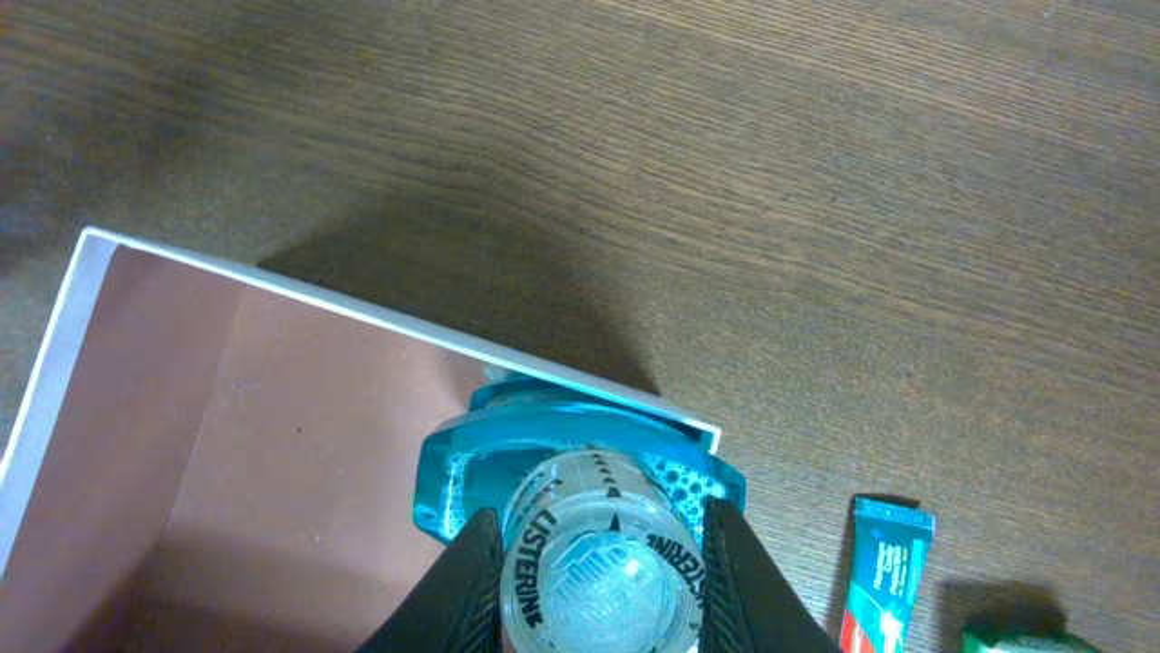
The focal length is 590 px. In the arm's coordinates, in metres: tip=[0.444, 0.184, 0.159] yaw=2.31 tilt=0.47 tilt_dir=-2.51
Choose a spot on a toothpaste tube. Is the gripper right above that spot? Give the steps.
Toothpaste tube: pixel (892, 526)
Spot straight below the gripper: (573, 540)
Gap right in the image ~ 0.150 m
Gap up in the image ~ -0.048 m (measured in the arm's xy plane; from this camera angle, the point appears above the landing spot)
Image right, in the arm's axes = (cos(yaw), sin(yaw)) = (cos(2.31), sin(2.31)) = (-0.674, 0.739)
Image up, in the arm's axes = (-sin(yaw), cos(yaw)) = (-0.739, -0.674)
Move = gap right * image right + gap up * image up = 0.150 * (-0.674, 0.739) + (-0.048) * (-0.739, -0.674) = (-0.066, 0.143) m
Goal = tip + move = (0.444, 0.184) + (-0.066, 0.143) = (0.378, 0.327) m
Length of the move = sqrt((-0.066)**2 + 0.143**2) = 0.157 m
Lined up (within 0.02 m)? 0.157 >= 0.02, so no
